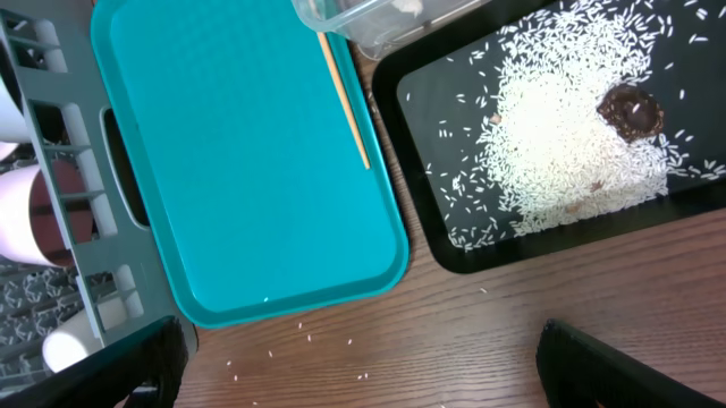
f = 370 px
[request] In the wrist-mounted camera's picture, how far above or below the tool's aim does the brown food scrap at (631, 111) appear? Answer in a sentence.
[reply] In the tool frame, the up-or-down offset from the tool line to the brown food scrap at (631, 111) is 2.3 centimetres up.
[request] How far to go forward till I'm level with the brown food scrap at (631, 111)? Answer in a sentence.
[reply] Ignoring sideways offset, the brown food scrap at (631, 111) is ahead of the fingertips along the gripper's pointing direction by 18.8 centimetres.
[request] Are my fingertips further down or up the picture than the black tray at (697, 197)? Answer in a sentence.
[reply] In the picture, the fingertips appear further down.
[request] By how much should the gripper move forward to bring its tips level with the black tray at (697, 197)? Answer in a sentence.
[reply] The along-axis distance from the fingertips to the black tray at (697, 197) works out to 16.4 centimetres.
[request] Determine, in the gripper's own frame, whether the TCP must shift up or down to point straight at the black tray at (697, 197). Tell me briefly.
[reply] Go down.
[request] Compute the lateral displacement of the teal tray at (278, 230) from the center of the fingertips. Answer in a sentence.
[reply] To line the gripper up with the teal tray at (278, 230), it needs to move 8.9 centimetres left.
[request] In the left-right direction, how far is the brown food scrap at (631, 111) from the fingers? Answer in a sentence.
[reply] Compared with the fingertips, the brown food scrap at (631, 111) sits off to the side by 18.9 centimetres right.
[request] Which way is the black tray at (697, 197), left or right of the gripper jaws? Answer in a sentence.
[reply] To center on the black tray at (697, 197), the arm must translate right.
